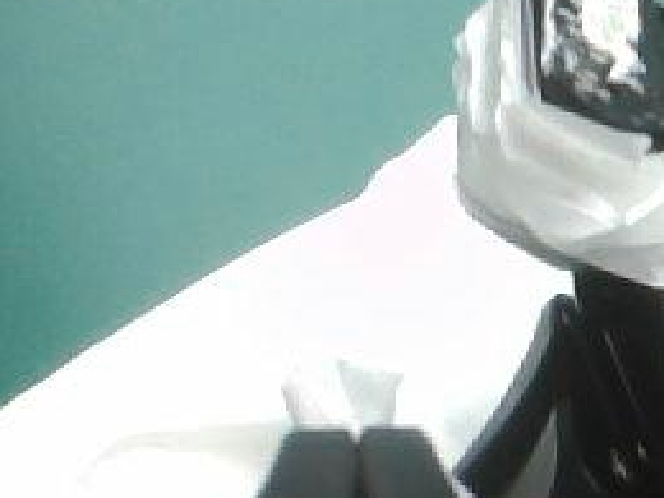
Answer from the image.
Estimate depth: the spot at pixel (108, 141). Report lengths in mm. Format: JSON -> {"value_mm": 444}
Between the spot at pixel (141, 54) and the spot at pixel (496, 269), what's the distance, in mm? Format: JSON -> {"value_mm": 149}
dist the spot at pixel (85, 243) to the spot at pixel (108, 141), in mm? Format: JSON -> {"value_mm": 38}
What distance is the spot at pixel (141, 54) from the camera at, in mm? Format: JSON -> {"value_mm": 454}
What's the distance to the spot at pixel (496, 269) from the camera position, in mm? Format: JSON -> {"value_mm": 424}
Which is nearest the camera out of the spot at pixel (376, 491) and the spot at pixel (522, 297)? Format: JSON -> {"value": "spot at pixel (376, 491)"}
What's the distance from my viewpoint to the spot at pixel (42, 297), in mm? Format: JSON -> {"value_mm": 428}
